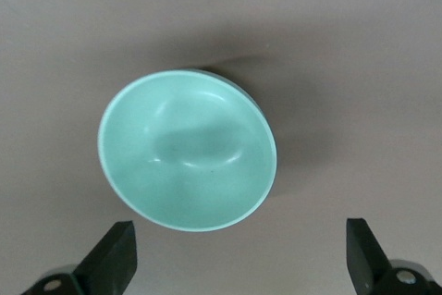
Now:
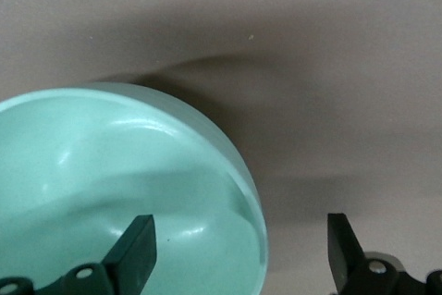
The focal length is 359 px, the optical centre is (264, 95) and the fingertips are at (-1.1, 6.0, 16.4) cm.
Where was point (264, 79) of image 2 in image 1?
[275, 70]
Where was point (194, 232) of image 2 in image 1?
[227, 165]
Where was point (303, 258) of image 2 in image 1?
[299, 188]
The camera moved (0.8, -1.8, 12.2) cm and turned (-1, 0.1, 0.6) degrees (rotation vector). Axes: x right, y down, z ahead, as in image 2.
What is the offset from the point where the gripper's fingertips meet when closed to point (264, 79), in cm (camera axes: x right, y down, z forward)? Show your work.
In image 1: (275, 70)
Lens distortion: small
Without the rotation = (275, 70) rotated by (1, -0.1, -0.6) degrees = (274, 64)
Shift in y = 64 - 79 = -15 px
Pixels from centre = 64 - 95 = -31 px
Depth = (focal length · move down - pixels from centre · move ahead) / shift = (359 · (-1.8) - (-31) · 12.2) / (-15) = (-646.2 - (-378.2)) / (-15) = -268 / (-15) = 17.9 cm
Right of the camera = (x - centre x) · depth / focal length = (264 - 264) · 17.9 / 359 = 0.0 cm
Down from the camera = (y - centre y) · depth / focal length = (79 - 95) · 17.9 / 359 = -0.8 cm
Offset = (right, down, depth) - fingertips = (0.0, -0.8, 17.9) - (-1.1, 6.0, 16.4) = (1.1, -6.8, 1.5) cm
Between the fingers? no
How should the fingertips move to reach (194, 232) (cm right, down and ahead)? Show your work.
In image 1: (227, 165)
Lens distortion: small
Without the rotation = (227, 165) rotated by (1, -0.1, -0.6) degrees = (227, 159)
Shift in y = 159 - 232 = -73 px
Pixels from centre = 159 - 95 = 64 px
Depth = (focal length · move down - pixels from centre · move ahead) / shift = (359 · (-1.8) - 64 · 12.2) / (-73) = (-646.2 - 780.8) / (-73) = -1427 / (-73) = 19.5 cm
Right of the camera = (x - centre x) · depth / focal length = (194 - 264) · 19.5 / 359 = -3.8 cm
Down from the camera = (y - centre y) · depth / focal length = (232 - 95) · 19.5 / 359 = 7.4 cm
Offset = (right, down, depth) - fingertips = (-3.8, 7.4, 19.5) - (-1.1, 6.0, 16.4) = (-2.7, 1.4, 3.1) cm
Between the fingers? no
